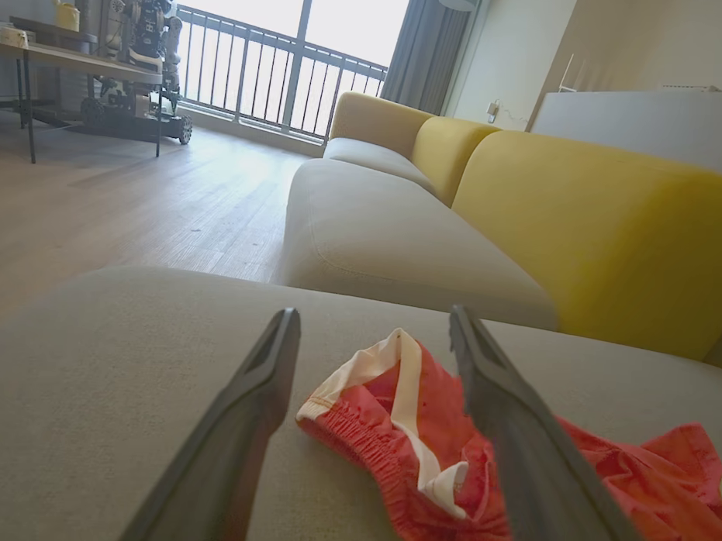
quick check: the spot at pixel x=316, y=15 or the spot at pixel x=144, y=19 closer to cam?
the spot at pixel x=144, y=19
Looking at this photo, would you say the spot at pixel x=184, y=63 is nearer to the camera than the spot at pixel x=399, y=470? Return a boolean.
false
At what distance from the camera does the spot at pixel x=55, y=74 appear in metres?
2.31 m
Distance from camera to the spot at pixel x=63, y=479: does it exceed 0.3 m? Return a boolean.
false
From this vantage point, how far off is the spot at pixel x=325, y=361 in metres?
0.35 m
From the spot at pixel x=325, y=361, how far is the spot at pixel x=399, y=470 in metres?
0.14 m
